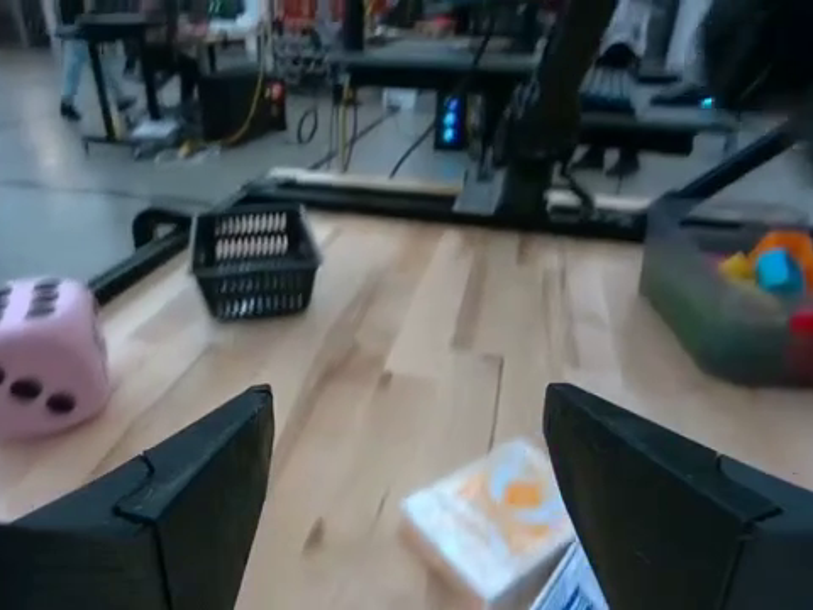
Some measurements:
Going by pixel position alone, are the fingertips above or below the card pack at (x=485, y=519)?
above
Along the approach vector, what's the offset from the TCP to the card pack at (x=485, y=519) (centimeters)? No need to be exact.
13 centimeters
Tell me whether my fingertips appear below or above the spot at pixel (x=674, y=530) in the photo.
above
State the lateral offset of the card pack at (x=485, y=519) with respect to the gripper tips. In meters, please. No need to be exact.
right 0.05 meters
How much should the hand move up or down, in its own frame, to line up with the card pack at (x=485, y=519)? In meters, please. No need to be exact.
down 0.14 meters
